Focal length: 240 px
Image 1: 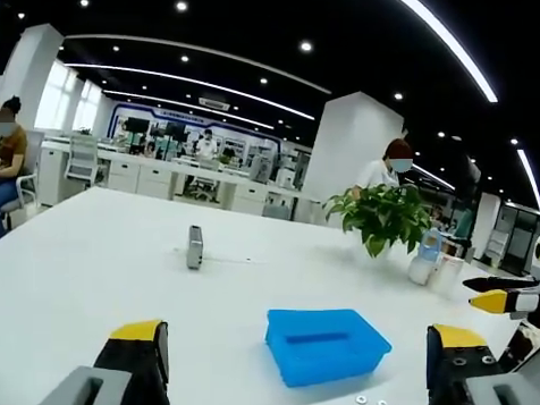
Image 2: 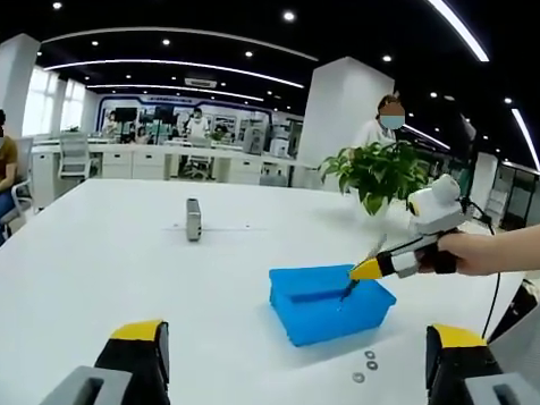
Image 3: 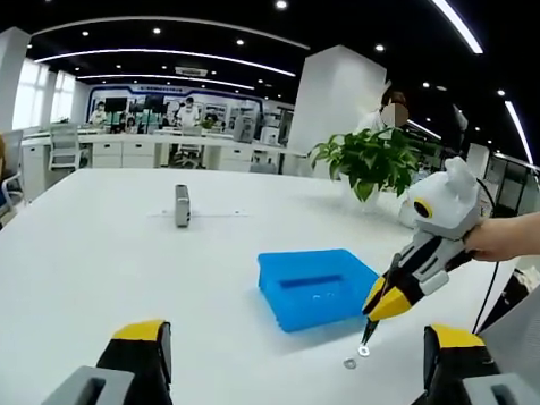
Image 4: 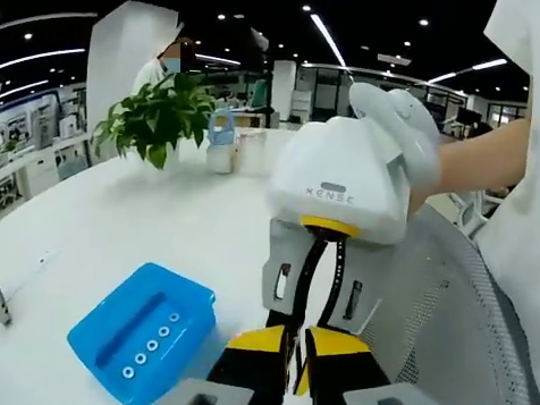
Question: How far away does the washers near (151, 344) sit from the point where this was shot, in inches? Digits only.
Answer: 9

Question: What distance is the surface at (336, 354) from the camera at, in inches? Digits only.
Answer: 3

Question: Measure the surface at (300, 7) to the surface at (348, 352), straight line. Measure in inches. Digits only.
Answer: 153

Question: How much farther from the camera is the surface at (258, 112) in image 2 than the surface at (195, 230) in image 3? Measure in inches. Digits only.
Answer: 192

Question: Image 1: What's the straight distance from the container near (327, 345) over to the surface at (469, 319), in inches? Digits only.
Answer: 20

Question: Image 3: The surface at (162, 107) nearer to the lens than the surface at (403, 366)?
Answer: No.

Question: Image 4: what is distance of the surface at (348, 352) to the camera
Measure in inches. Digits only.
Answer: 3

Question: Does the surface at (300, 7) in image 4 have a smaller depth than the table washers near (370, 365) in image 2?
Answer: No.

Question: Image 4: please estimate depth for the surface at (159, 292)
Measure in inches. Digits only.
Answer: 12

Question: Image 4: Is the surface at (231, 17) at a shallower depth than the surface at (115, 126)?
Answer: No.

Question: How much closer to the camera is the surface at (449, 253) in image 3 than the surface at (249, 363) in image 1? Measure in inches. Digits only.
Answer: 3

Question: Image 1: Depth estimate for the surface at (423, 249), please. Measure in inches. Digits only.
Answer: 27

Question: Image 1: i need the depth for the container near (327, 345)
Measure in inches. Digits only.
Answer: 13

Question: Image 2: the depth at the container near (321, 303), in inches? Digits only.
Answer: 14

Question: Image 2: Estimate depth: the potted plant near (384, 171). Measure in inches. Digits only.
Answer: 27

